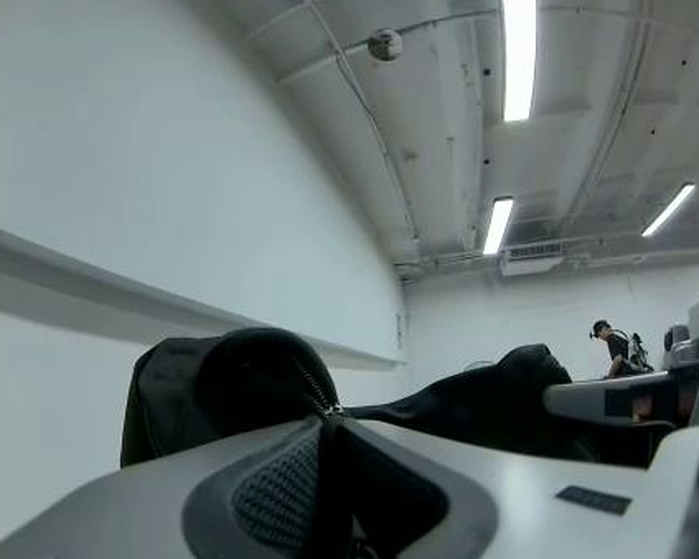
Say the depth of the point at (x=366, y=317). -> 229.6cm
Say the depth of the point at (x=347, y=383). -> 197.7cm
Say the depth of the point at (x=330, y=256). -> 174.1cm
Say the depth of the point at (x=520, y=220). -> 336.3cm
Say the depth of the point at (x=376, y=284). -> 281.2cm
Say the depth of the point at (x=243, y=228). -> 95.2cm
